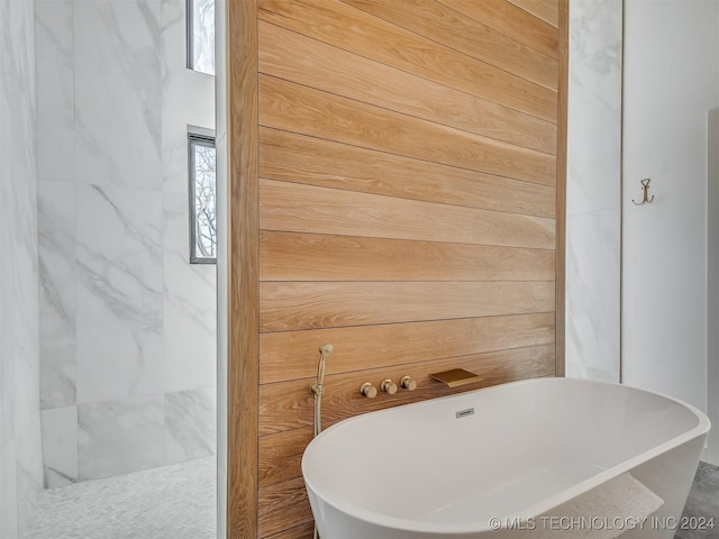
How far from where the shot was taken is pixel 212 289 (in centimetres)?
298

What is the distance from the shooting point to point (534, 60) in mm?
2414

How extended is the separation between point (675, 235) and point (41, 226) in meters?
3.68

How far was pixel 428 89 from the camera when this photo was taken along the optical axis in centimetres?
198

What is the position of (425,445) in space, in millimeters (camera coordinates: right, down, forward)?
(257, 687, 1733)

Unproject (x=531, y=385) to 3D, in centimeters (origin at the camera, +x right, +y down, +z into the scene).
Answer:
(82, 55, 212)

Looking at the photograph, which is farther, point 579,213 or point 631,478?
point 579,213

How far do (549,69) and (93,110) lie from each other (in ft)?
8.65

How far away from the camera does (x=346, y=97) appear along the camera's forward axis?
1.73 m

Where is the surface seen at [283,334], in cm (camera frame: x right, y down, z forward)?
(-27, 23, 157)

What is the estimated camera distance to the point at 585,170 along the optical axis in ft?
10.4

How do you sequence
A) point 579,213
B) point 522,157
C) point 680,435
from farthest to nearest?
1. point 579,213
2. point 522,157
3. point 680,435

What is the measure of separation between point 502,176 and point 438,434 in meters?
1.30

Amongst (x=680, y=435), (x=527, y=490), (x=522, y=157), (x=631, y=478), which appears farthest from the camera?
(x=522, y=157)

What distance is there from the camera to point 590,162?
3.14m

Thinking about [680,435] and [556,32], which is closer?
[680,435]

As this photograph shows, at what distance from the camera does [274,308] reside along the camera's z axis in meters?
1.55

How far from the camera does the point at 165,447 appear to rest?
9.22ft

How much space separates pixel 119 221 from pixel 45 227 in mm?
368

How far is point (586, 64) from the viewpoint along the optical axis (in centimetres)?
321

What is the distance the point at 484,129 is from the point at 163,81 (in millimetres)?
2010

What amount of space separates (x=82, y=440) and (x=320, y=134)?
7.50ft

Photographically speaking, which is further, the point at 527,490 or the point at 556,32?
the point at 556,32
